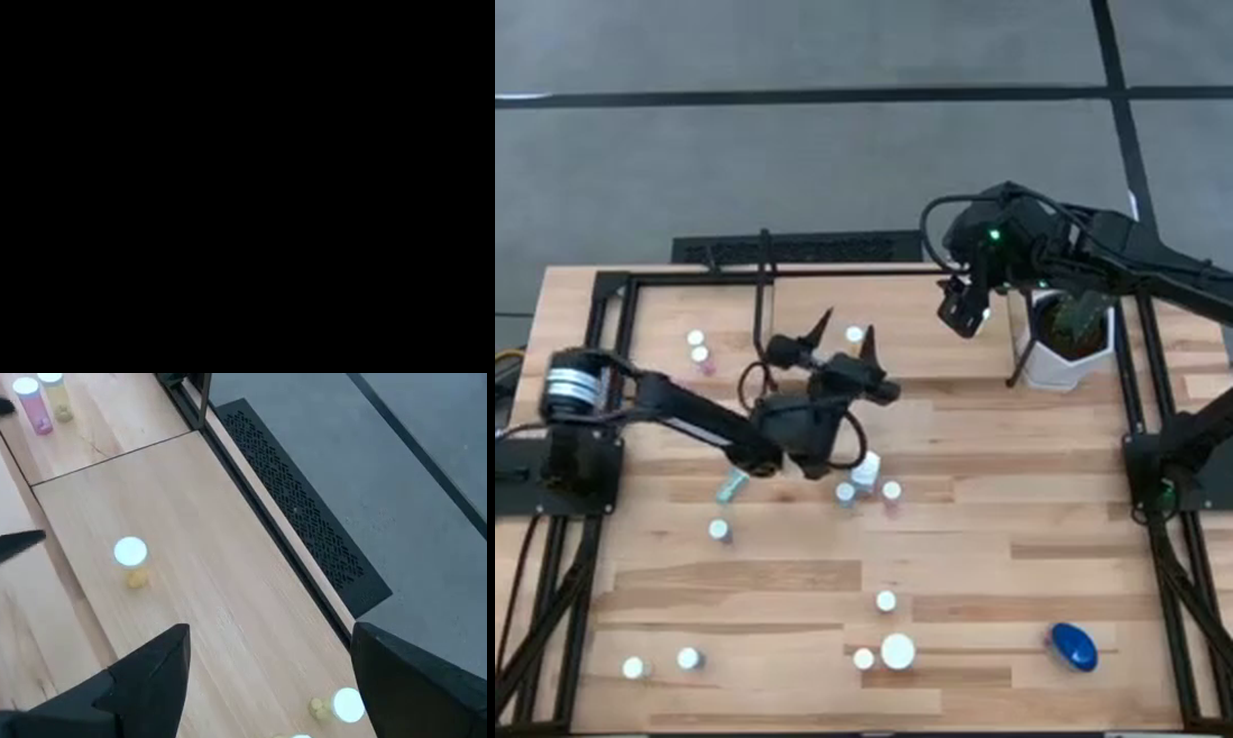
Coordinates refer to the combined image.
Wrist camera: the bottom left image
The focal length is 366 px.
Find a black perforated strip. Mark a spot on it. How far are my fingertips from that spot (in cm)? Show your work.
Where the fingertips would meet: pixel (274, 639), depth ≈ 10.9 cm
Black perforated strip: pixel (291, 497), depth ≈ 83.1 cm
Forward = object depth − fingertip depth = 83.1 − 10.9 = 72.2 cm
Right of the fingertips ≈ 10.7 cm
Down from the fingertips ≈ -19.9 cm
Total distance = √(forward² + right² + down²) = √(72.2² + 10.7² + (-19.9)²) = 75.7 cm
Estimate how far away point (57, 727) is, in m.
0.044
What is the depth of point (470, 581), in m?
1.548
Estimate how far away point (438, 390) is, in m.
2.001
